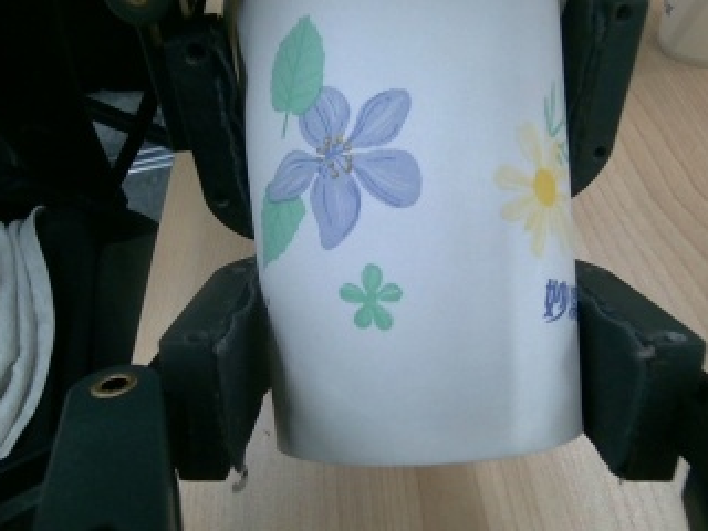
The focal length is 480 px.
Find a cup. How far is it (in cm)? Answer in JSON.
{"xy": [410, 222], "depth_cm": 6.5}
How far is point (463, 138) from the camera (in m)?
0.07
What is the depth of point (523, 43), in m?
0.07
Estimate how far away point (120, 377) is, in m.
0.07
